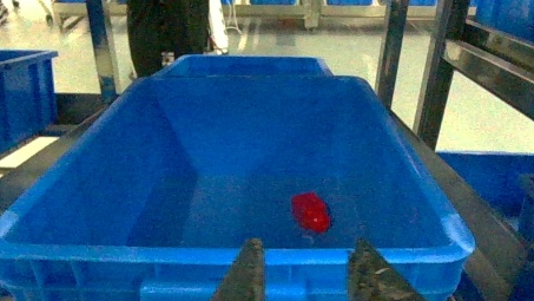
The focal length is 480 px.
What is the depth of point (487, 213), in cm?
60.2
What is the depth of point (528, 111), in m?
0.719
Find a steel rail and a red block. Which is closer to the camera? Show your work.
Steel rail: pixel (512, 74), depth ≈ 75.8 cm
Red block: pixel (311, 210), depth ≈ 60.6 cm
Compare the depths: 60.6 < 75.8
Closer: red block
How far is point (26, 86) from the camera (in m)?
1.018
